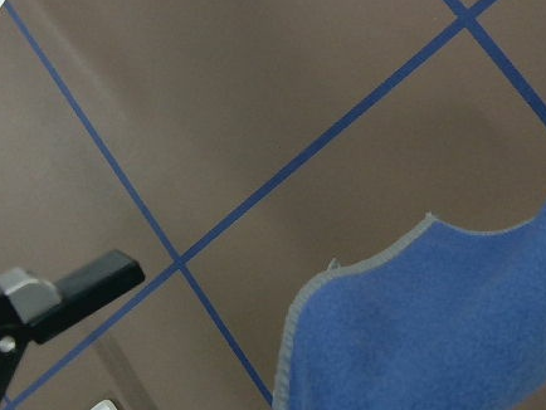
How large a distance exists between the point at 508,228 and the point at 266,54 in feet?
0.930

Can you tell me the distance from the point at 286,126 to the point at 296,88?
3.9 centimetres

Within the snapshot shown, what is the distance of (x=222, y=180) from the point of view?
0.629 meters

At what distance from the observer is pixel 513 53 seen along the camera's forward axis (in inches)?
18.60

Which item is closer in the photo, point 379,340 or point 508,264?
point 379,340

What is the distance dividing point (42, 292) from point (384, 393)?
0.110 m

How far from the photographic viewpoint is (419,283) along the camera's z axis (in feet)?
0.804

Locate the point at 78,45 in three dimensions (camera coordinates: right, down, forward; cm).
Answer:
(-23.0, -18.8, 69.0)

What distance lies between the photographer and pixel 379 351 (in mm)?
203

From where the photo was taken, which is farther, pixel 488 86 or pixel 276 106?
pixel 276 106

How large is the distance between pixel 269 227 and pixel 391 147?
0.513 ft

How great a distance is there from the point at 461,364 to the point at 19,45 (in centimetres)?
70.7

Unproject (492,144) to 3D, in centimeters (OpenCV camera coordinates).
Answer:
(18.9, -5.2, 49.3)

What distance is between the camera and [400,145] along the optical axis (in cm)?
53.0

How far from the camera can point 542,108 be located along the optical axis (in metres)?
0.470

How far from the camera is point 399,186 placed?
0.538 m

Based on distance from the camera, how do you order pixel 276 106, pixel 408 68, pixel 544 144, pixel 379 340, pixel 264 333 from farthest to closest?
pixel 264 333, pixel 276 106, pixel 408 68, pixel 544 144, pixel 379 340

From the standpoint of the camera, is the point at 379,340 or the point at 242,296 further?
the point at 242,296

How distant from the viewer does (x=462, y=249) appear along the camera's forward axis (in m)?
0.269

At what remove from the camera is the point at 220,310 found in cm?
66.0

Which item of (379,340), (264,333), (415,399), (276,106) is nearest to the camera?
(415,399)

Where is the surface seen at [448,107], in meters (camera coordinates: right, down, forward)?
(0.154, -0.086, 0.504)

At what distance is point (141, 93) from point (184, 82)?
0.200 ft
